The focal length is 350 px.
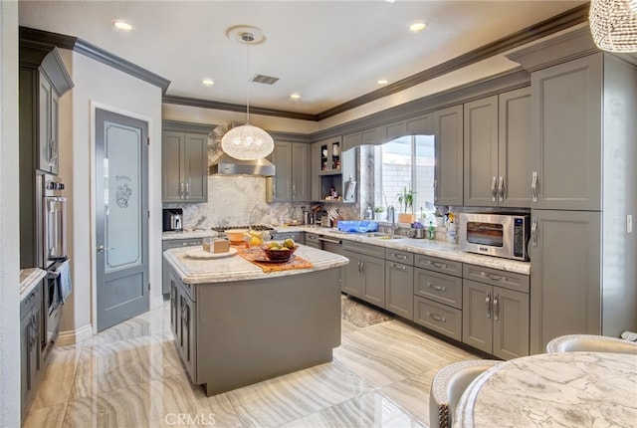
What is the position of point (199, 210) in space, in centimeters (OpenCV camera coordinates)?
(-185, -5, 542)

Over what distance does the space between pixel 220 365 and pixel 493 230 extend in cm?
247

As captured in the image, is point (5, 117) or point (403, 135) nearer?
point (5, 117)

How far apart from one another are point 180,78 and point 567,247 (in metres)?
4.37

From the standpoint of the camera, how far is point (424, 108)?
384 centimetres

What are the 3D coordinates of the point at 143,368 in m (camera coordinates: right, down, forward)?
(-1.44, 1.28, 2.87)

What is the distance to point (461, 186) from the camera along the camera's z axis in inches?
136

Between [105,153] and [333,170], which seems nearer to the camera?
[105,153]

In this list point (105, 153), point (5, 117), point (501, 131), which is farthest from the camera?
point (105, 153)

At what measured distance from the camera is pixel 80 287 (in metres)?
3.45

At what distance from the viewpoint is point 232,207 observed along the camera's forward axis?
568cm

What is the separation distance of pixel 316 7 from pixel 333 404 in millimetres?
2927

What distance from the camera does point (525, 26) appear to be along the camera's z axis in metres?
2.97

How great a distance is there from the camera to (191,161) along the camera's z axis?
199 inches

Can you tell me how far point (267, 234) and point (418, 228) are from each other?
199 centimetres

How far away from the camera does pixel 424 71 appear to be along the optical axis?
404cm

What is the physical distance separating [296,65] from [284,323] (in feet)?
9.19

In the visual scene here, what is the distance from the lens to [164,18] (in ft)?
9.42

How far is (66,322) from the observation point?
3354 millimetres

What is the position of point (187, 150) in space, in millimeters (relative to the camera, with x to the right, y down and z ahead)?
(-1884, -910, 5004)

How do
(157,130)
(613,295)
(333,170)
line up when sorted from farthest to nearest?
(333,170) → (157,130) → (613,295)

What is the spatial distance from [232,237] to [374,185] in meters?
2.64
